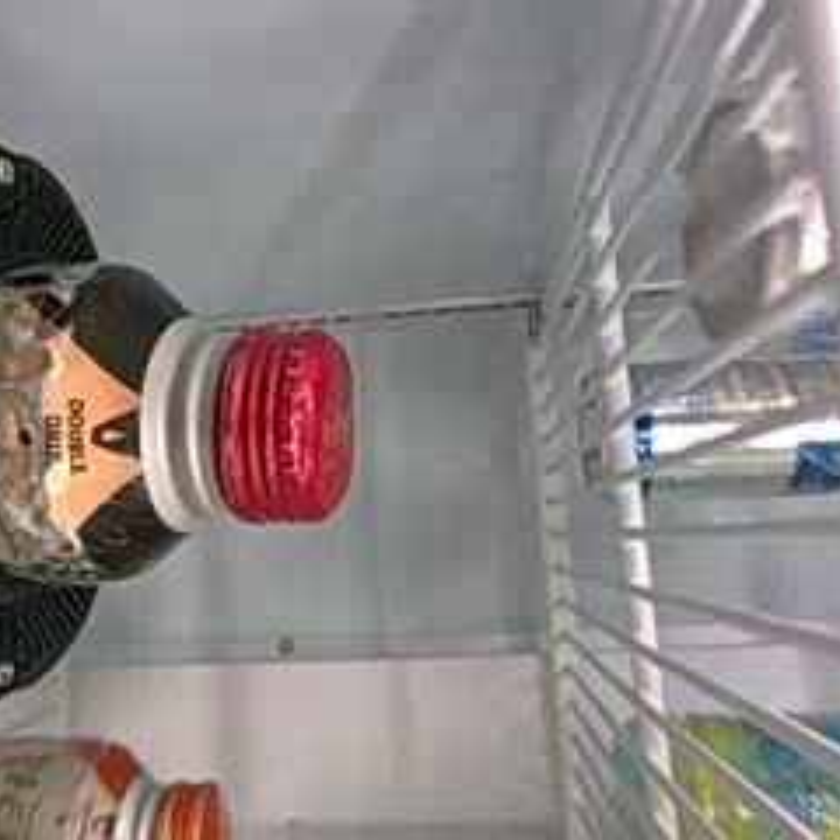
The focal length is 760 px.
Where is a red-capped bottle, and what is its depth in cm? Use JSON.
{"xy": [19, 421], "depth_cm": 12.9}
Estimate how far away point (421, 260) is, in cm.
35.8
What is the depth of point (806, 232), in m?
0.120
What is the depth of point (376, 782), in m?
0.404
